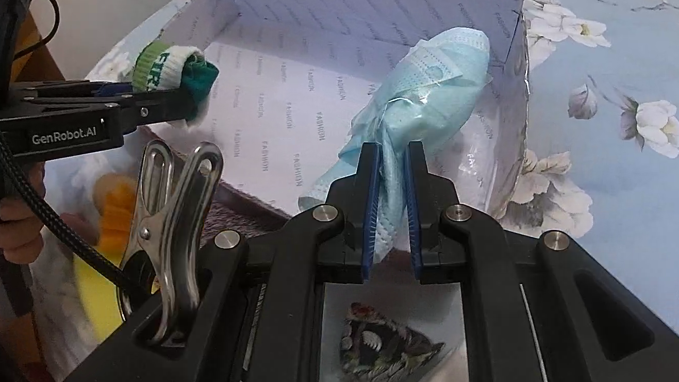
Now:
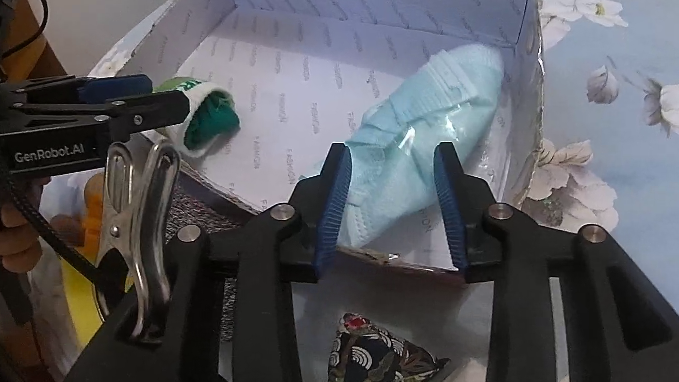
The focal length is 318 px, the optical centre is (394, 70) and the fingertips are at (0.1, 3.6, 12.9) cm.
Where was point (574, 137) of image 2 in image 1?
[554, 149]
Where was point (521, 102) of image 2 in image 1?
[508, 117]
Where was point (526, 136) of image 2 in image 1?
[511, 147]
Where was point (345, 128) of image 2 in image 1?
[347, 135]
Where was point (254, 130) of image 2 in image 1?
[262, 135]
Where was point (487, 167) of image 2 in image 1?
[476, 173]
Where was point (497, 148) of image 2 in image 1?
[485, 156]
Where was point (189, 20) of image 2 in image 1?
[196, 27]
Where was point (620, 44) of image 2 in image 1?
[602, 63]
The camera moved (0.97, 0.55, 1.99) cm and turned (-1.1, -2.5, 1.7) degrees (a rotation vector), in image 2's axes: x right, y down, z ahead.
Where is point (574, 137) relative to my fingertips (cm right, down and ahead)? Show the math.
Same point in image 1: (554, 149)
Lens distortion: too large to triangulate
Depth ≈ 16.1 cm
Right of the camera ≈ 10.5 cm
Down from the camera ≈ 3.9 cm
From the fingertips = (right, down, depth) − fingertips = (10.5, 3.9, 16.1) − (0.1, 3.6, 12.9) = (10.4, 0.3, 3.2) cm
Between the fingers? no
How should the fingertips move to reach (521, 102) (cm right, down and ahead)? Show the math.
Same point in image 1: (508, 117)
Lens distortion: small
Corrected for the turn = (508, 117) rotated by (1.1, 2.5, -1.7) degrees = (525, 108)
Shift in y = 108 − 102 = 6 px, too small to triangulate
Depth ≈ 16.3 cm
Right of the camera ≈ 6.9 cm
Down from the camera ≈ 1.8 cm
From the fingertips = (right, down, depth) − fingertips = (6.9, 1.8, 16.3) − (0.1, 3.6, 12.9) = (6.8, -1.8, 3.4) cm
Between the fingers? no
